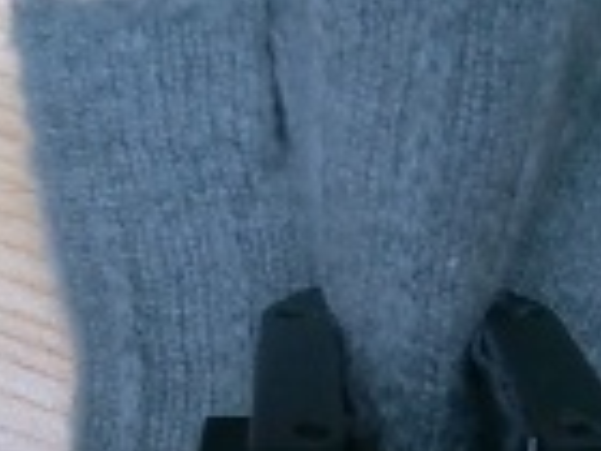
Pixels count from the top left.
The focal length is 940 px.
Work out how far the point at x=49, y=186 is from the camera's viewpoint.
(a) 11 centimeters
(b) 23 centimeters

a

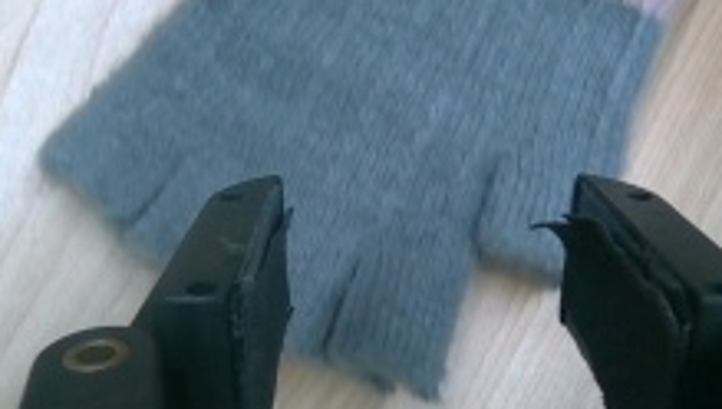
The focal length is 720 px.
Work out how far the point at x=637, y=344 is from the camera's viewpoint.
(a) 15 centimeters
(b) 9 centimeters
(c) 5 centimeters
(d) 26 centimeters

b

